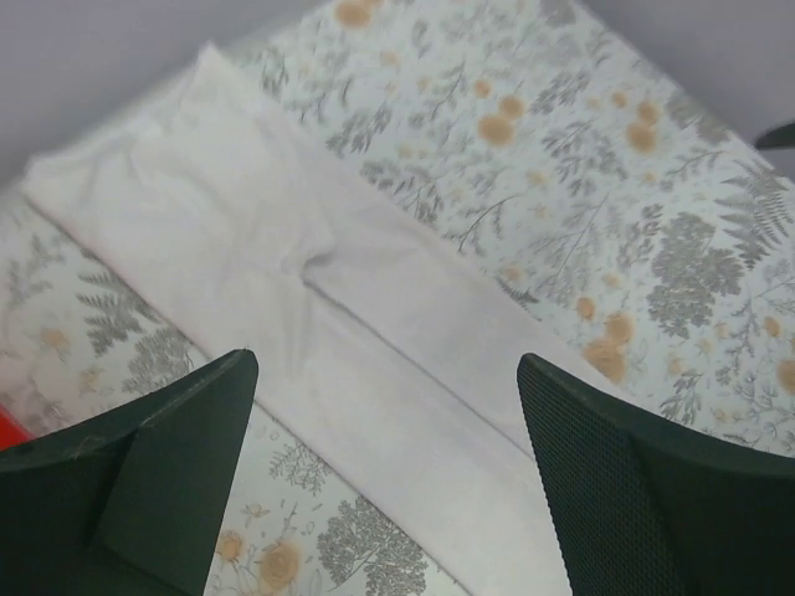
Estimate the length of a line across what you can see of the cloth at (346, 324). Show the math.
Real size ~ 21.7 cm
Opposite edges: (270, 411), (430, 231)
Size in pixels = sqrt((430 - 270)**2 + (411 - 231)**2) = 241 px
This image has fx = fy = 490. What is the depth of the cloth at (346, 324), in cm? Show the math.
Distance = focal length * real size / size in pixels = 490 * 21.7 / 241 = 44.1 cm
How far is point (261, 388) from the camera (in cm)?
39.0
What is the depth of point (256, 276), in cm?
41.6
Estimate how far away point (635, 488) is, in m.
0.078
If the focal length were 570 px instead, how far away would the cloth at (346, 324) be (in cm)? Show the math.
Distance = focal length * real size / size in pixels = 570 * 21.7 / 241 = 51.3 cm
